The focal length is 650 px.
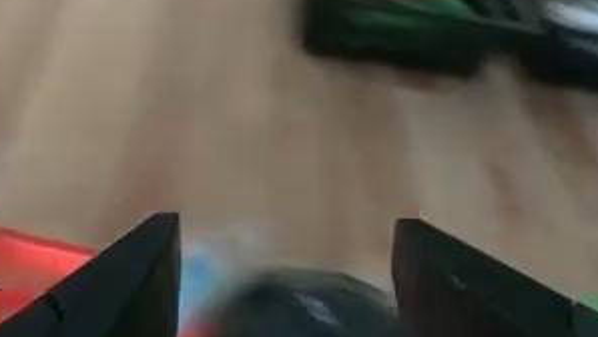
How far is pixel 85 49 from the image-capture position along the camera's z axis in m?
0.389

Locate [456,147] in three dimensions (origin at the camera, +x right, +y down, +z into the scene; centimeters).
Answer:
(9.4, -1.3, 40.5)

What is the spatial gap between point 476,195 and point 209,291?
172mm

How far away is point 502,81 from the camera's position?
472 mm

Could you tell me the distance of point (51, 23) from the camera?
399 mm

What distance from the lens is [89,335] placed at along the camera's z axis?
0.212ft

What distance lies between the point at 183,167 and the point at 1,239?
0.132m

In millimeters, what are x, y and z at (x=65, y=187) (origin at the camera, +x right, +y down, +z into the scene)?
(-115, 9, 310)

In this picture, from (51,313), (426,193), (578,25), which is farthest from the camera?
(578,25)

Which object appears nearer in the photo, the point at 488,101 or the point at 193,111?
the point at 193,111

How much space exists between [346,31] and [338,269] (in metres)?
0.174

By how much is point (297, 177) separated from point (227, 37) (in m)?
0.131

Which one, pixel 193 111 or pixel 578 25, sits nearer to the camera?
pixel 193 111

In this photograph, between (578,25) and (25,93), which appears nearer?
(25,93)

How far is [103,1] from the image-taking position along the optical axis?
1.413 feet

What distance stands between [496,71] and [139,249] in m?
0.433

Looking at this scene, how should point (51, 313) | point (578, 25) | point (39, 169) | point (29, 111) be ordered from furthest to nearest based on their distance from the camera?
point (578, 25)
point (29, 111)
point (39, 169)
point (51, 313)

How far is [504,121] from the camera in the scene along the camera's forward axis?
1.433 feet

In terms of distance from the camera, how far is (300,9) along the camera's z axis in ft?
1.352

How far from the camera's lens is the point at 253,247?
312 mm

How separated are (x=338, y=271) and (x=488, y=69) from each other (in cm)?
24.3

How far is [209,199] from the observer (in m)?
0.327

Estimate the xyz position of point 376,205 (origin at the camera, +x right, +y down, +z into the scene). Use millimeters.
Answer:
(40, 19, 353)
